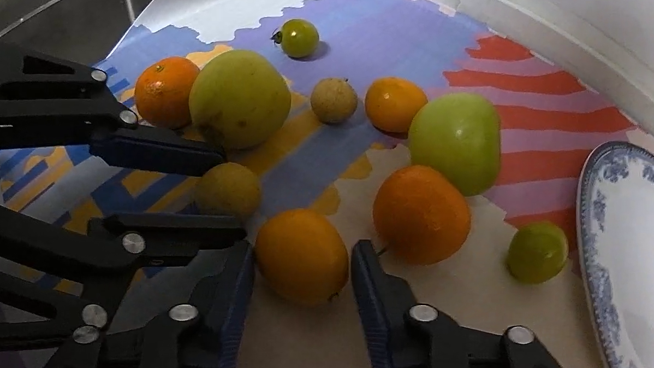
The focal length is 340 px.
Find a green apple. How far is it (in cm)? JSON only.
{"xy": [456, 129], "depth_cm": 13.1}
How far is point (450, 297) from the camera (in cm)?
12.5
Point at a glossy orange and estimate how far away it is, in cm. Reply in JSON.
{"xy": [393, 101], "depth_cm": 16.9}
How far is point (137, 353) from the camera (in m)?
0.063
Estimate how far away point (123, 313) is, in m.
0.116
